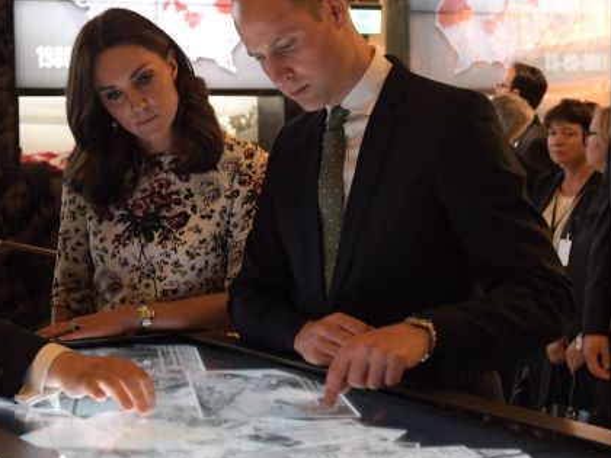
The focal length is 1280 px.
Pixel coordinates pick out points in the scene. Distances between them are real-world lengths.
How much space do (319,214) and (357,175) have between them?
0.42ft

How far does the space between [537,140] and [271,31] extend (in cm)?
394

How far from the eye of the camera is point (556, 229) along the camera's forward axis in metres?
5.27

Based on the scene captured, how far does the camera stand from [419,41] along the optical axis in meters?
9.04

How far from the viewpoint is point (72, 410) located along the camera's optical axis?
77.5 inches

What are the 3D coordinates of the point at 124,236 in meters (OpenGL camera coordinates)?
(-0.42, -0.02, -2.97)

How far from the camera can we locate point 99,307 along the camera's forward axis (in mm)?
3067

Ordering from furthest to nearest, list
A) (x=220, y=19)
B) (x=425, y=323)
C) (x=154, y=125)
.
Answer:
(x=220, y=19) > (x=154, y=125) > (x=425, y=323)

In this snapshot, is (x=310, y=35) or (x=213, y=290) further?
(x=213, y=290)

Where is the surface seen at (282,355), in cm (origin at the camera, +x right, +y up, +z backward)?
(-4, -23, -236)

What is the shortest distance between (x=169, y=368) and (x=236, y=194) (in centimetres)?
74

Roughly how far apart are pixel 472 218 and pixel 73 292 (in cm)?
123

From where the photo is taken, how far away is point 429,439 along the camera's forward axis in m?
1.73

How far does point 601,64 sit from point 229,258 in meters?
4.96

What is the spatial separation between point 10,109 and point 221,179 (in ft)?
15.6

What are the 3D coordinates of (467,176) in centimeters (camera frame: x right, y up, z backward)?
(28, 9, -224)

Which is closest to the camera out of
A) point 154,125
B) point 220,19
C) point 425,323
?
point 425,323

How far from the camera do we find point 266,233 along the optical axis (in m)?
2.54

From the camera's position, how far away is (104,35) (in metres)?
2.86

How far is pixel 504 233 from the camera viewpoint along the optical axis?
87.0 inches

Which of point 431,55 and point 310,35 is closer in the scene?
point 310,35

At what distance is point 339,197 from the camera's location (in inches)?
94.2

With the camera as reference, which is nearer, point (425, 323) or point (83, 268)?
point (425, 323)
